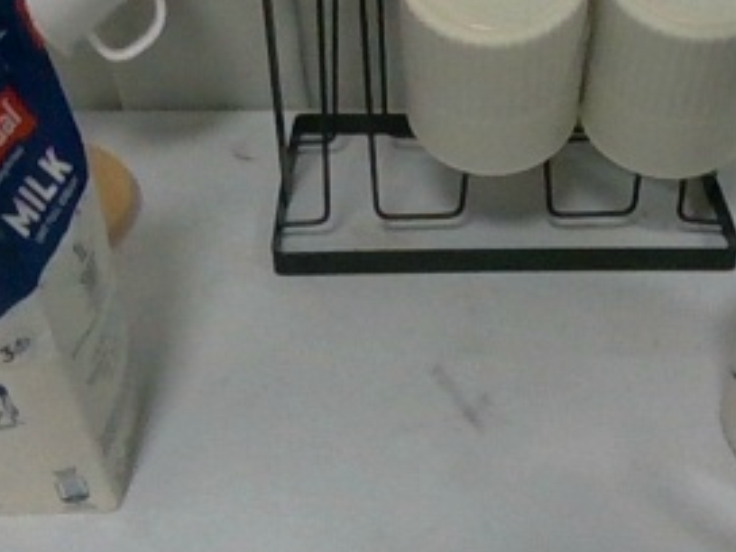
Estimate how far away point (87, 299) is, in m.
0.374
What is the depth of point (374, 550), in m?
0.385
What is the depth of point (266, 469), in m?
0.425
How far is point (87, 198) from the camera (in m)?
0.383
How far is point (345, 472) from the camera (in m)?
0.416
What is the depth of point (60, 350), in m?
0.354
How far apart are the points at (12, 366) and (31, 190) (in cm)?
5.9
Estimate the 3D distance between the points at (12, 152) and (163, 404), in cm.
13.6
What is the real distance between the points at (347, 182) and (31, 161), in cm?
21.4
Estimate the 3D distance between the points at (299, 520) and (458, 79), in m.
0.192
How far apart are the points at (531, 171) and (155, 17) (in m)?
0.198
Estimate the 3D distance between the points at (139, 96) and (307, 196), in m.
0.140
